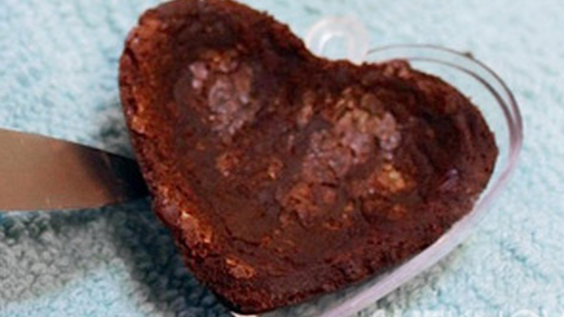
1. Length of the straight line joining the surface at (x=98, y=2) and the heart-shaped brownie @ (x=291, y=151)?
0.054 m.
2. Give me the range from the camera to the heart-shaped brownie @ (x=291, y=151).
0.308 m.
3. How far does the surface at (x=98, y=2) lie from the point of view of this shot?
0.342 m.
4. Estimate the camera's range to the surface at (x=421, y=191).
0.303 m.
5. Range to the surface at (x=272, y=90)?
0.317 m.
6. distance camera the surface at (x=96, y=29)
0.340 m.
